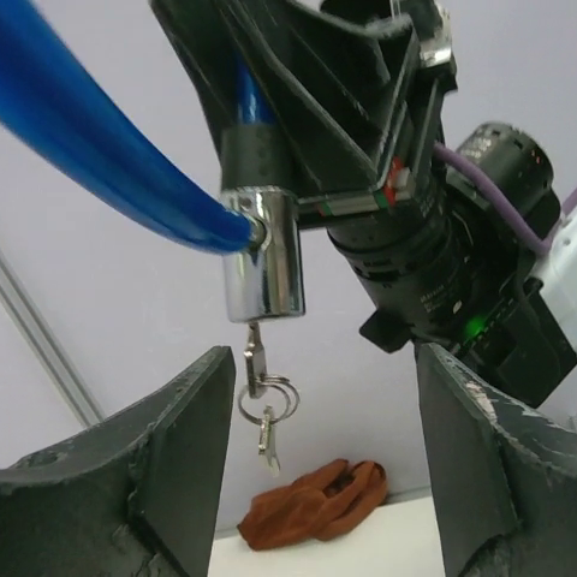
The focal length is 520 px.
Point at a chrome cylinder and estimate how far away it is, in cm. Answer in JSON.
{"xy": [263, 275], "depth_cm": 15.2}
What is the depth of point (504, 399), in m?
0.102
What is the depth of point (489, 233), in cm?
28.4
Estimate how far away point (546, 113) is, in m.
0.584
